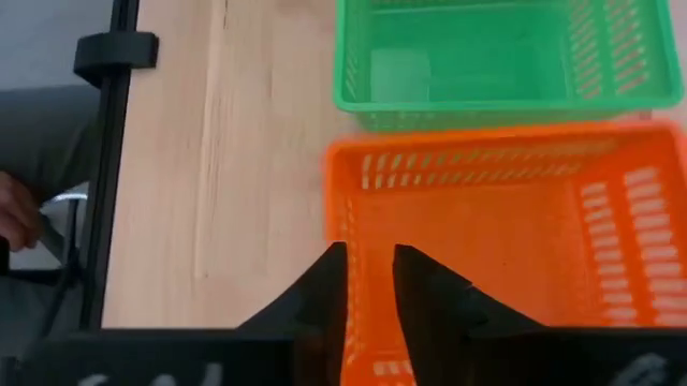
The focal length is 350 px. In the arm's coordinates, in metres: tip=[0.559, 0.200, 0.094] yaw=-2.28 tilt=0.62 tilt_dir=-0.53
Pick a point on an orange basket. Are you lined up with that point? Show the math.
Orange basket: pixel (542, 208)
Where the gripper would land if lowered vertically: (379, 266)
Offset right in the picture ~ 0.089 m
Offset up in the picture ~ 0.032 m
Picture right, in the arm's axes = (cos(yaw), sin(yaw)) = (cos(-2.28), sin(-2.28)) = (-0.651, -0.759)
Picture up, in the arm's axes = (-sin(yaw), cos(yaw)) = (0.759, -0.651)
Move = offset right * picture right + offset up * picture up = 0.089 * (-0.651, -0.759) + 0.032 * (0.759, -0.651) = (-0.034, -0.088) m
New position = tip + move = (0.559, 0.200) + (-0.034, -0.088) = (0.525, 0.112) m
Length of the move = sqrt((-0.034)**2 + (-0.088)**2) = 0.094 m
Lined up (within 0.02 m)? 0.094 >= 0.02, so no
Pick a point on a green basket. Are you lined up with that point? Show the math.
Green basket: pixel (452, 63)
Where the gripper would land if lowered vertically: (379, 266)
Offset right in the picture ~ 0.049 m
Offset up in the picture ~ 0.126 m
Picture right, in the arm's axes = (cos(yaw), sin(yaw)) = (cos(-2.28), sin(-2.28)) = (-0.651, -0.759)
Picture up, in the arm's axes = (-sin(yaw), cos(yaw)) = (0.759, -0.651)
Move = offset right * picture right + offset up * picture up = 0.049 * (-0.651, -0.759) + 0.126 * (0.759, -0.651) = (0.064, -0.119) m
New position = tip + move = (0.559, 0.200) + (0.064, -0.119) = (0.623, 0.081) m
Length of the move = sqrt(0.064**2 + (-0.119)**2) = 0.135 m
Lined up (within 0.02 m)? 0.135 >= 0.02, so no
